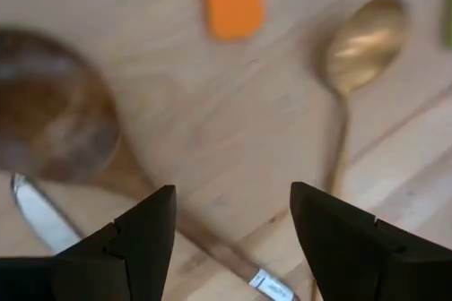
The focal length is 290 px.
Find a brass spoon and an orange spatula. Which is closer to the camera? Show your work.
Brass spoon: pixel (360, 32), depth ≈ 16.1 cm
Orange spatula: pixel (234, 4), depth ≈ 13.6 cm
Compare the depths: 13.6 < 16.1
Closer to the camera: orange spatula
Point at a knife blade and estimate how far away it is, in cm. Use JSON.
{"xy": [45, 216], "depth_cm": 13.9}
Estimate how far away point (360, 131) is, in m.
0.185
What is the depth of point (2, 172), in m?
0.129
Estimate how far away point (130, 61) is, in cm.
13.4
